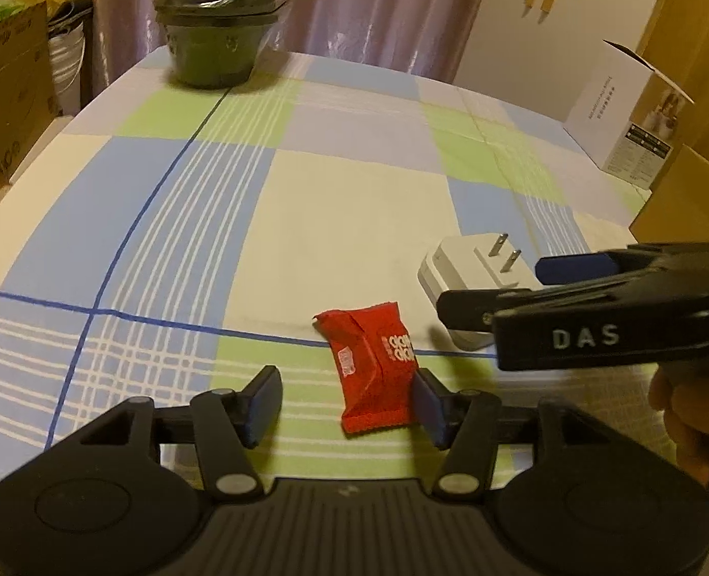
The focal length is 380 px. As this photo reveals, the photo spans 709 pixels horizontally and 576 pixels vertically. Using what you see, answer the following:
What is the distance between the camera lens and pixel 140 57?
1.024 meters

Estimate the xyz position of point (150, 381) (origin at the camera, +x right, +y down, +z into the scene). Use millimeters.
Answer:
(-92, 43, 150)

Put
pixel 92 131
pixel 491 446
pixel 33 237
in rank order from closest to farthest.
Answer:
pixel 491 446 < pixel 33 237 < pixel 92 131

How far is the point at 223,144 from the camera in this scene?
0.275m

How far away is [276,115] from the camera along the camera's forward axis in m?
0.320

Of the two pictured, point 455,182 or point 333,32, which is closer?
point 455,182

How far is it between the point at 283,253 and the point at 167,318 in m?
0.077

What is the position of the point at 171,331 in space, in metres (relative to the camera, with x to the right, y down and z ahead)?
(-0.088, 0.021, 0.169)

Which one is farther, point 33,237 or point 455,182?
point 455,182

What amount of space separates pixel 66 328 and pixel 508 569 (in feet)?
0.666

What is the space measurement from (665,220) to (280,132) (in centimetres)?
40.3

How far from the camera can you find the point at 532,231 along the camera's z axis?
0.960 feet

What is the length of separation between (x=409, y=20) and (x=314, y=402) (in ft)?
4.447

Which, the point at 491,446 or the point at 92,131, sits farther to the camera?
the point at 92,131

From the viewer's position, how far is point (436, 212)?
276mm

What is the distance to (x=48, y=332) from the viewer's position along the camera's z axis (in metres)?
0.147

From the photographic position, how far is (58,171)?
0.713ft

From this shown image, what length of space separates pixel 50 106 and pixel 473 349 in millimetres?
1280

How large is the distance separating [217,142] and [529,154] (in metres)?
0.348

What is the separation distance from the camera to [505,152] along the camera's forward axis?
383mm

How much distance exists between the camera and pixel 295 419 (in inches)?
6.18

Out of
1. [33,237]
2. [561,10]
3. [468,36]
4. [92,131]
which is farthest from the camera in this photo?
[468,36]

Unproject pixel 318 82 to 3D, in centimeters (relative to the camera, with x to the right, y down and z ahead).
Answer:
(-4.1, -23.8, 39.5)
